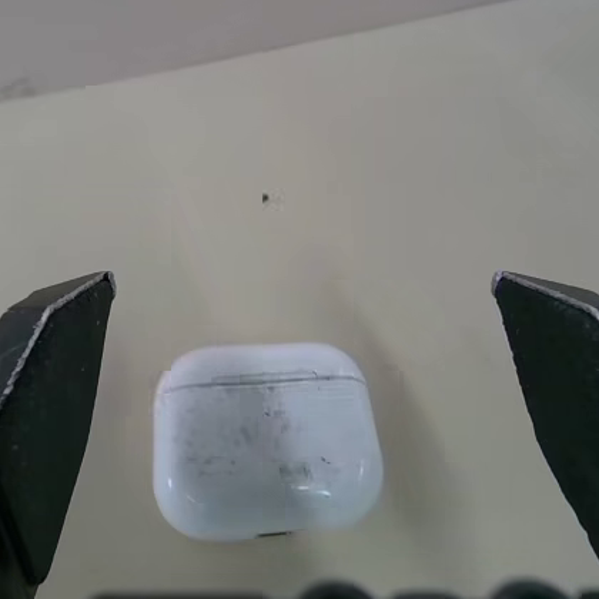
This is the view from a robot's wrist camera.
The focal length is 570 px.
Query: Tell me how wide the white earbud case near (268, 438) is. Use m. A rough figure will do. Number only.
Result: 0.05
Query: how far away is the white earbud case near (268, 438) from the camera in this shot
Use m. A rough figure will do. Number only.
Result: 0.13
